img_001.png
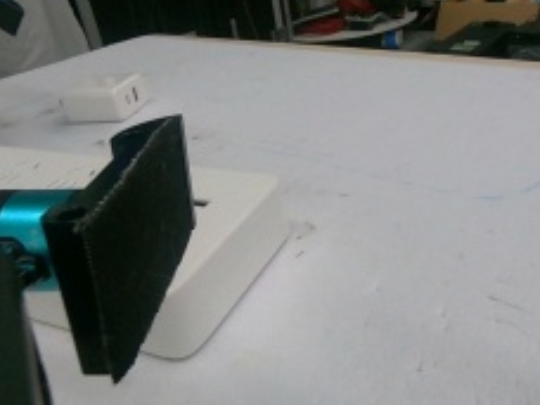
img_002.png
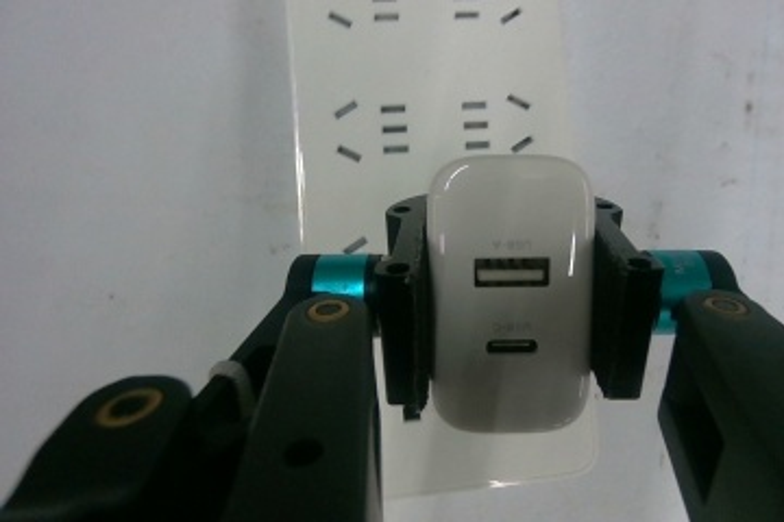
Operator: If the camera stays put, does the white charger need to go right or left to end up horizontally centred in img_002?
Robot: left
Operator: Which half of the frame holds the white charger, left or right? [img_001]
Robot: left
